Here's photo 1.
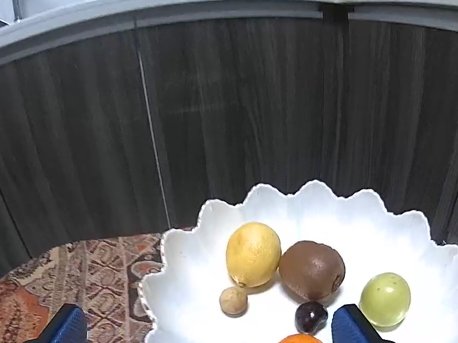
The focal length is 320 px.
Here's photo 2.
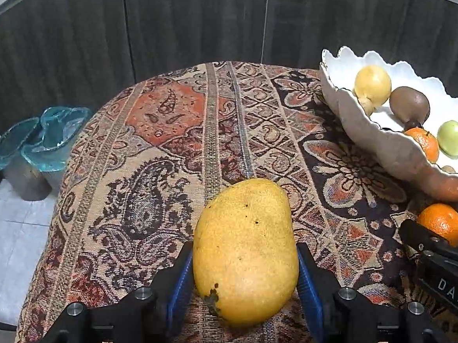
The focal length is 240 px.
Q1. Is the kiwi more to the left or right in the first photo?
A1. right

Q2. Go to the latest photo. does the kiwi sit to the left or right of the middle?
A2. right

